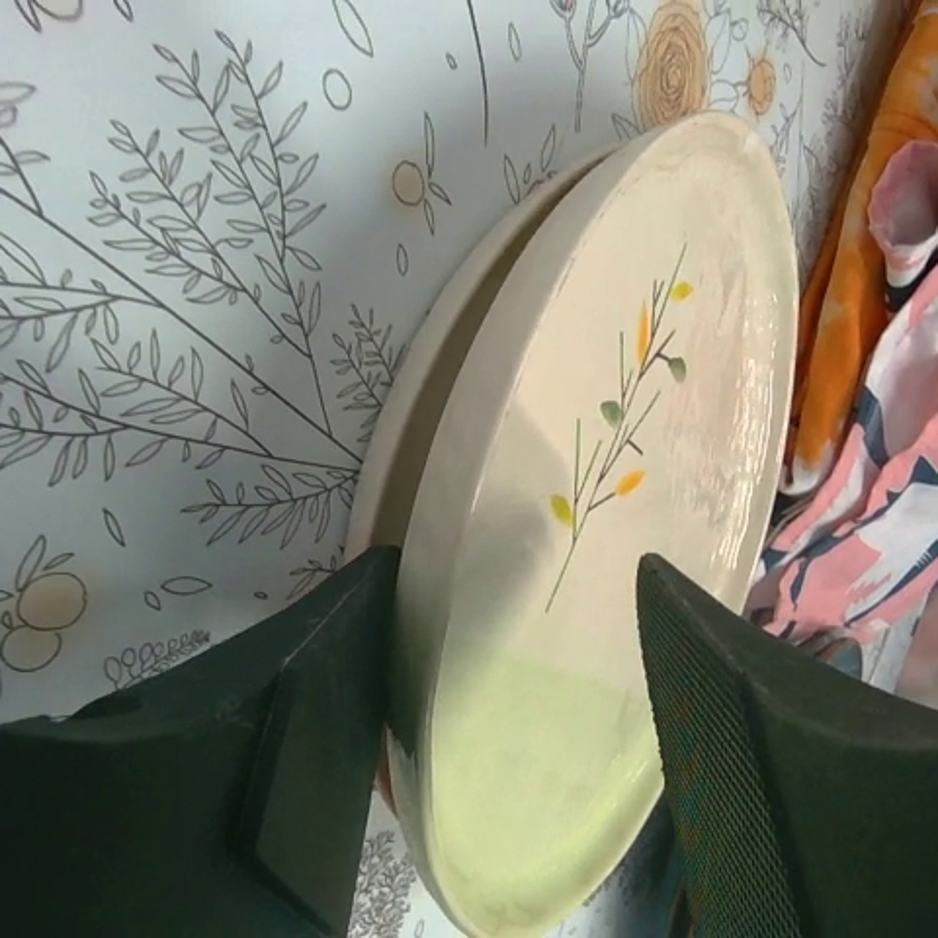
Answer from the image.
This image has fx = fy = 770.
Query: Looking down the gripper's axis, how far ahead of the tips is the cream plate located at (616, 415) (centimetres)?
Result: 6.0
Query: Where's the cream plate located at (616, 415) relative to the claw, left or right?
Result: right
